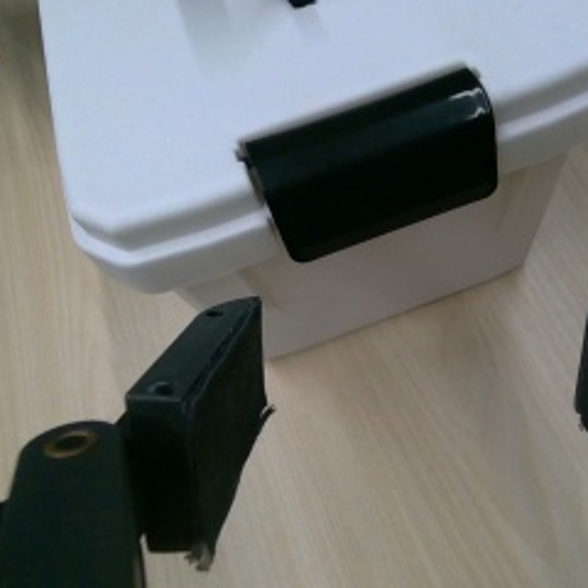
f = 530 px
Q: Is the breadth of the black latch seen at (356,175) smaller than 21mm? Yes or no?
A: no
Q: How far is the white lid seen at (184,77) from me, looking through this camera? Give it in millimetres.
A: 160mm
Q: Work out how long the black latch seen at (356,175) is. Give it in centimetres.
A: 6.5cm
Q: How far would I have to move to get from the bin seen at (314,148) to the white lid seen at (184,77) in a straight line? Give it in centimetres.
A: 5.0cm
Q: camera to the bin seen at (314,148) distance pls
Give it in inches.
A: 5.7in
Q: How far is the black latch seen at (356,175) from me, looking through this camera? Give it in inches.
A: 5.8in
